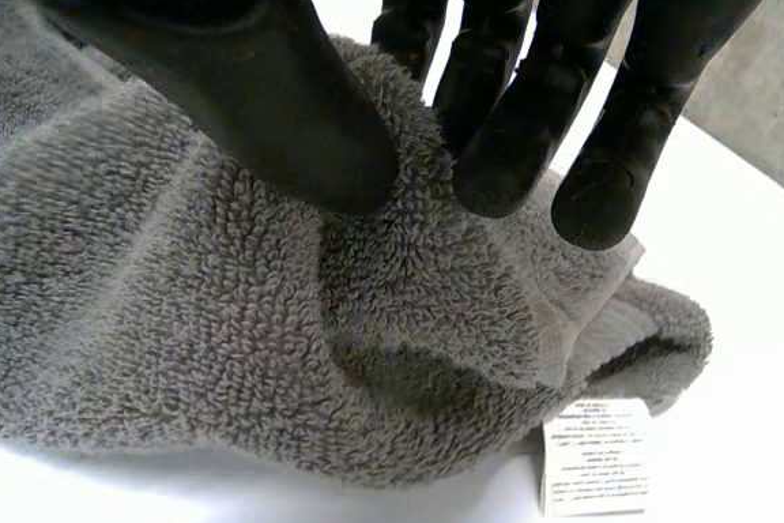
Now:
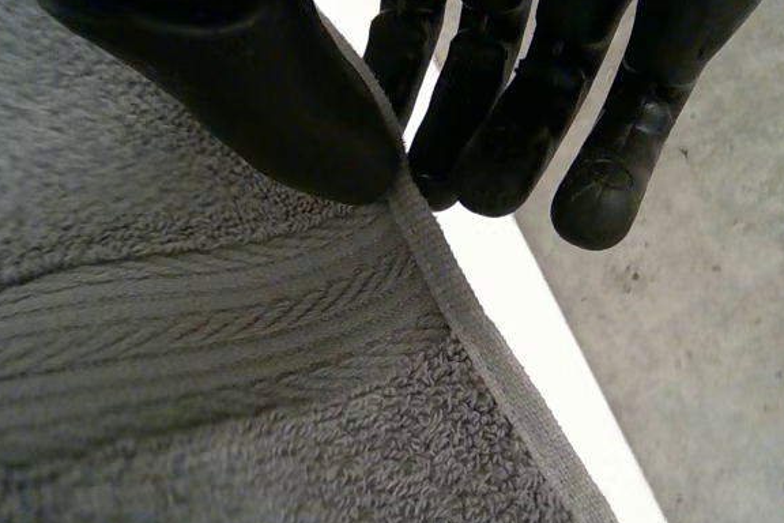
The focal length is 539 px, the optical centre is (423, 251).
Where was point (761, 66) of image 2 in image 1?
out of view
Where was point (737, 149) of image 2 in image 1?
out of view
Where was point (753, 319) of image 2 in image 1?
out of view
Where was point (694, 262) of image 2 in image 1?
out of view
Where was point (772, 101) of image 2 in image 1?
out of view
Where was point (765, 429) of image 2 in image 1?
out of view
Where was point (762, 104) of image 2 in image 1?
out of view
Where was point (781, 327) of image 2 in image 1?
out of view
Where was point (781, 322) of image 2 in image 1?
out of view
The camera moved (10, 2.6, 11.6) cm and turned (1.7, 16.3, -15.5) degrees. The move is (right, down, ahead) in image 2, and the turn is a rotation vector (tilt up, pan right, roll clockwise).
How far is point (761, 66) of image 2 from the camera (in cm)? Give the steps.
In image 1: out of view, so can't triangulate
Depth by eye ≈ 45.9 cm
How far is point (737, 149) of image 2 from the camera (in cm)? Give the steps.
In image 1: out of view, so can't triangulate
Depth by eye ≈ 47.0 cm
